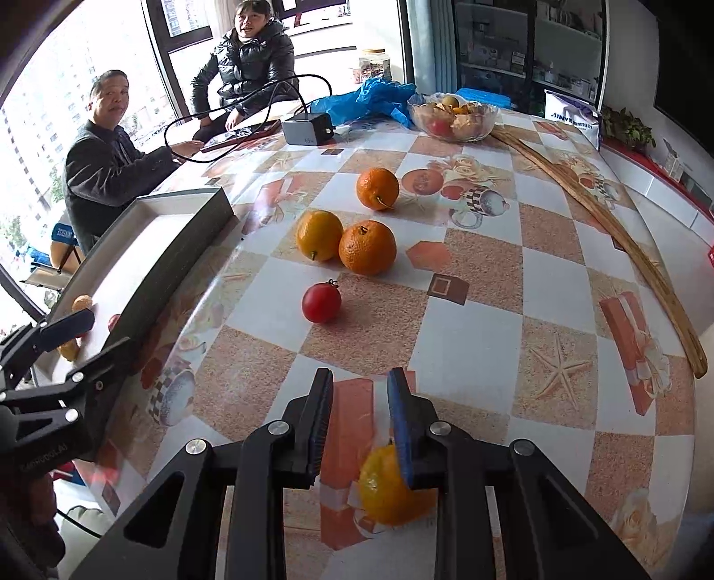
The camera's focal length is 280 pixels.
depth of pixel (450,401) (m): 0.133
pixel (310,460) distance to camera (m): 0.066
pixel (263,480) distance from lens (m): 0.053
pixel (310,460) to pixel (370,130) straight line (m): 0.407
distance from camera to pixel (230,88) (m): 0.941
